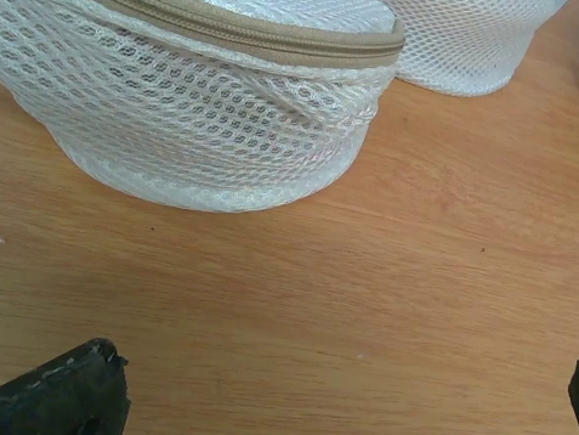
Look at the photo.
how much further forward from the fingertips to the laundry bag near (199, 67)
(Unit: m) No need to be exact. Digits only.
=> 0.07
left or right to line up w/ the laundry bag near (199, 67)?
=> left
In the wrist camera image, does the gripper need to move up or down to point straight at the laundry bag near (199, 67)?
=> up
